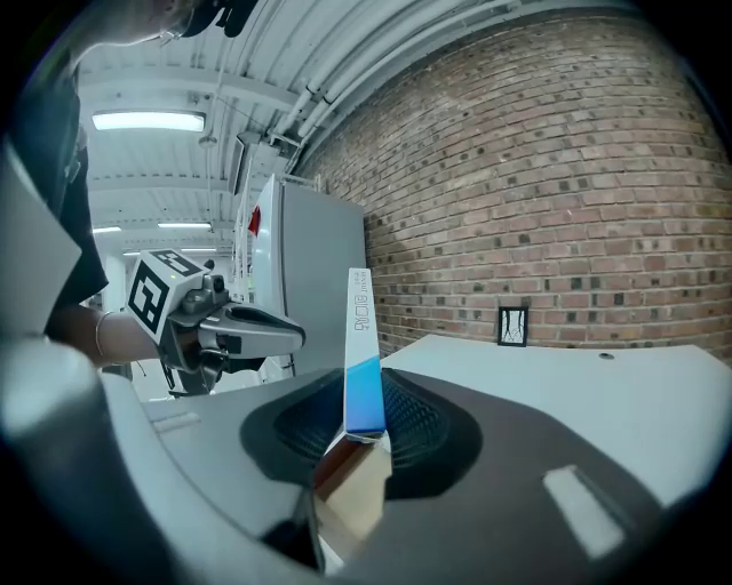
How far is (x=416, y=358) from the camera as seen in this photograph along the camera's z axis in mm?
585

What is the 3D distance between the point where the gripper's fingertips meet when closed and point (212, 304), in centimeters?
18.8

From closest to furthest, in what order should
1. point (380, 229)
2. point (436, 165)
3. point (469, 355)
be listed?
point (469, 355)
point (436, 165)
point (380, 229)

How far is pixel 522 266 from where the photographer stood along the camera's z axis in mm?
522

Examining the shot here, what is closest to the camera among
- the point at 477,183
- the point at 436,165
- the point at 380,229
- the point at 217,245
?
the point at 477,183

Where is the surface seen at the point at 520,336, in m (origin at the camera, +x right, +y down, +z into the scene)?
(0.580, 0.191, 0.511)

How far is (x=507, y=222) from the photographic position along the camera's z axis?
0.544 metres

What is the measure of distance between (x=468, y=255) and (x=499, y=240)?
0.141 m

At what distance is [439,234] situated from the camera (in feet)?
2.497

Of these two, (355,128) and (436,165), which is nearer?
(436,165)

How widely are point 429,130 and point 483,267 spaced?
2.539 feet

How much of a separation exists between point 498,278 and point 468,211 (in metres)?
0.308

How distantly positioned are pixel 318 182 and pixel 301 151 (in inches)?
28.24

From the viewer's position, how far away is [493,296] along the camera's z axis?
1.998ft

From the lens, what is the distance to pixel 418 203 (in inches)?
32.54

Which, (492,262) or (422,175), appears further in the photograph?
(422,175)

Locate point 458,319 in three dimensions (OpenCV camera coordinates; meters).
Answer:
(0.412, 0.151, 0.724)

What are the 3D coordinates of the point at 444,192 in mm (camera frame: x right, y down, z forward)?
(364, -441, 717)

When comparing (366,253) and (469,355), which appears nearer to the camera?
(469,355)

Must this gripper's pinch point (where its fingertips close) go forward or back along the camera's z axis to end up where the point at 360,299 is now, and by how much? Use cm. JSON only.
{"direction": "forward", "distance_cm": 2.9}

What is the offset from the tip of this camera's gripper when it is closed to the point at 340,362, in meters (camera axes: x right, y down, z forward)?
(-0.138, 0.363, 0.777)

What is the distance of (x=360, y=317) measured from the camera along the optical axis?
0.126 meters

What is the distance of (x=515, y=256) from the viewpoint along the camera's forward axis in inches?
21.17

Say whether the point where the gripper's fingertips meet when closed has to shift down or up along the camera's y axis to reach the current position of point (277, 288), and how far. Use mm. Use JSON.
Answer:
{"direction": "up", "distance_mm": 43}

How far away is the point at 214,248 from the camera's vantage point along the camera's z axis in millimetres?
3468

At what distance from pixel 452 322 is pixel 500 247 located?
0.387m

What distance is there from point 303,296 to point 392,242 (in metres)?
0.565
